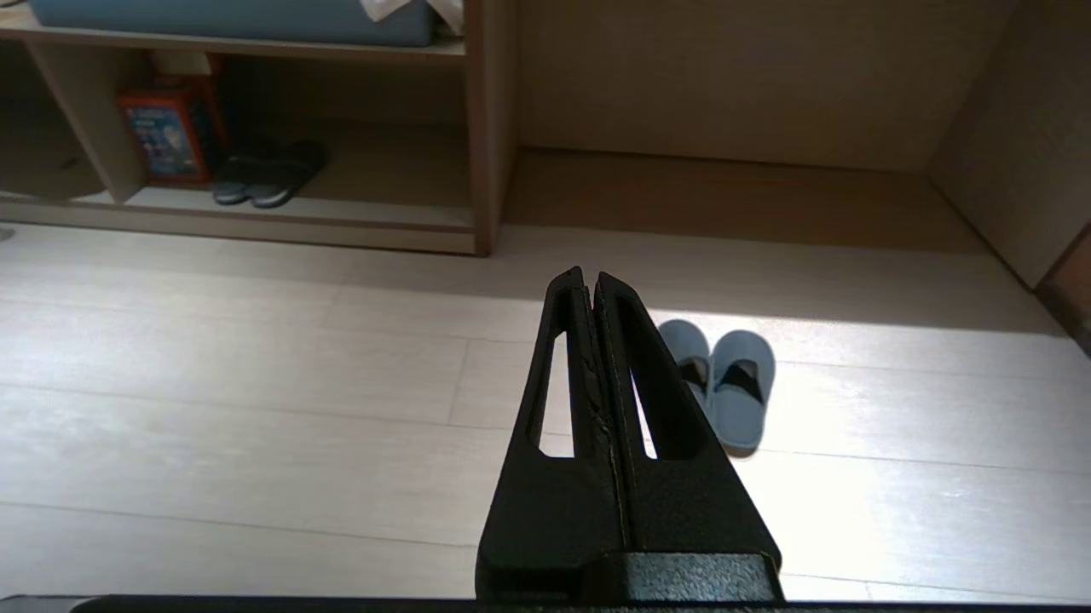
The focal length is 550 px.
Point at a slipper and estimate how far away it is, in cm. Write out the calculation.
Position in the image: (744, 364)
Edges: (711, 389), (770, 392)
Span in pixels = √((770 − 711)² + (392 − 389)²) = 59 px
Physical span ≈ 9.8 cm
Distance = focal length × physical span ÷ span in pixels = 550 × 9.8 ÷ 59 = 91.4 cm
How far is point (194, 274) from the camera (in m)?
1.143
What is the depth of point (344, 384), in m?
0.948
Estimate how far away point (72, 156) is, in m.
1.338
